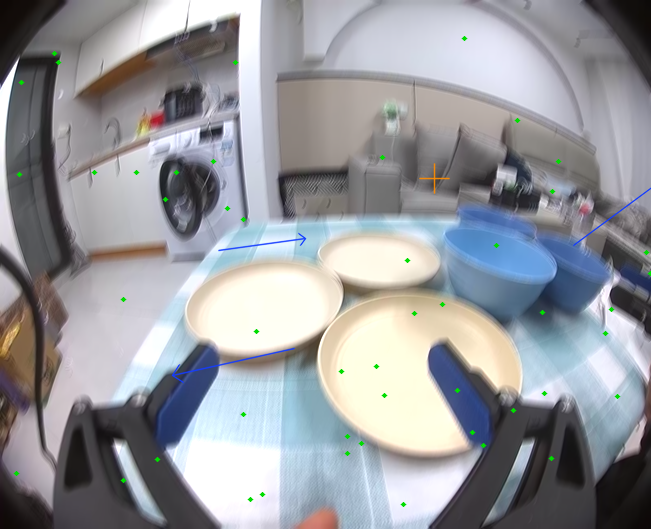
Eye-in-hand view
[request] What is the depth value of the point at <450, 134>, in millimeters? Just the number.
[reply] 1388
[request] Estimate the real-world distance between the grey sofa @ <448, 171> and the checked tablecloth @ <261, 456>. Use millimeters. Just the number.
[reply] 1644
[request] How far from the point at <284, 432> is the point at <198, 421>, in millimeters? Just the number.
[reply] 78
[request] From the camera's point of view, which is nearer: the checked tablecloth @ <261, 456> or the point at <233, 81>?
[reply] checked tablecloth @ <261, 456>
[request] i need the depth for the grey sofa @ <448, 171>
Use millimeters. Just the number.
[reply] 1345
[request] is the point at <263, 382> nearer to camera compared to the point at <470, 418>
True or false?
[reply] false
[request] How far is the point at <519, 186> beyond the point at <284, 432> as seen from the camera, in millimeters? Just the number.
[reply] 490
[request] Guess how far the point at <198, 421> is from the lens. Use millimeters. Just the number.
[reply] 169
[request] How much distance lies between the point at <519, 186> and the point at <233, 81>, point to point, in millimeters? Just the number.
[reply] 1988
